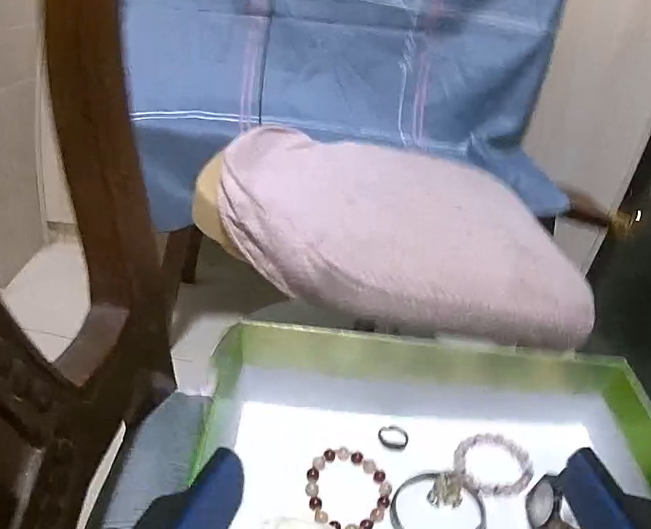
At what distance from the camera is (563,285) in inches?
14.24

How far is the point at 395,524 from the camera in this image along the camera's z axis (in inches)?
8.83

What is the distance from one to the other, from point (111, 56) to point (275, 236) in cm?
21.0

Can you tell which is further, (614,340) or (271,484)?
(614,340)

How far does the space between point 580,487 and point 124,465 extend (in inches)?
8.60

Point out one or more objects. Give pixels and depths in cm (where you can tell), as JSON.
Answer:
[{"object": "black watch", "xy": [543, 503], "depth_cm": 22.1}, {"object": "blue plaid cloth", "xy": [344, 5], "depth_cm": 79.2}, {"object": "pink cushion", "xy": [402, 246], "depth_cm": 36.1}, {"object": "little dark ring", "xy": [394, 436]}, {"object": "silver bangle", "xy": [439, 514]}, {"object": "pale pink bead bracelet", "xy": [492, 463]}]

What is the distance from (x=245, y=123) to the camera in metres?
0.782

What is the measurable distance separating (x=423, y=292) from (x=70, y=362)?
0.243 m

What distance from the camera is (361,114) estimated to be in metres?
0.871

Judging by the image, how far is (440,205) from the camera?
46.1 cm

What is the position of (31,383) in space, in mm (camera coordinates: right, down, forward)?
(-114, 39, 139)

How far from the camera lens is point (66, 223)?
3.778ft

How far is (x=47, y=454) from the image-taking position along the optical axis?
5.54 inches

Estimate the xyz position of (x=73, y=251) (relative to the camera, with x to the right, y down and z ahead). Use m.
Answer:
(-0.748, -0.065, 1.170)

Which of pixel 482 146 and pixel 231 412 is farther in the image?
pixel 482 146

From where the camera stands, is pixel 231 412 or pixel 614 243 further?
pixel 614 243

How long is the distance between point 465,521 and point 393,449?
69mm

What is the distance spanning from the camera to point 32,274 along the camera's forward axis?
1.056 metres
